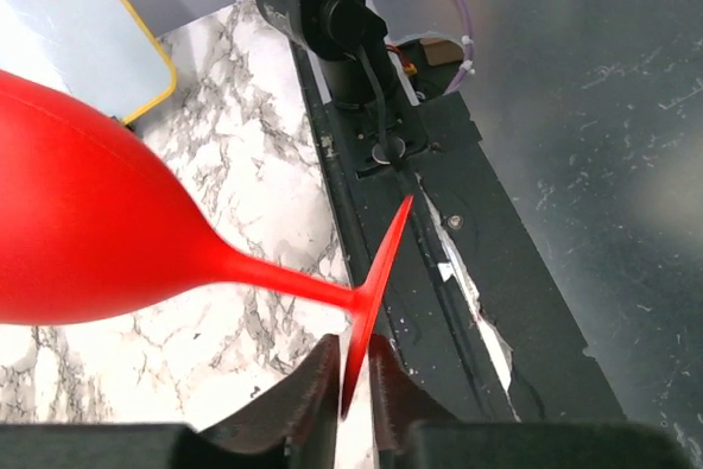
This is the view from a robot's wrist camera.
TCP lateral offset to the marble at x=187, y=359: 15.1 cm left
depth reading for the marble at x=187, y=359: 38.6 cm
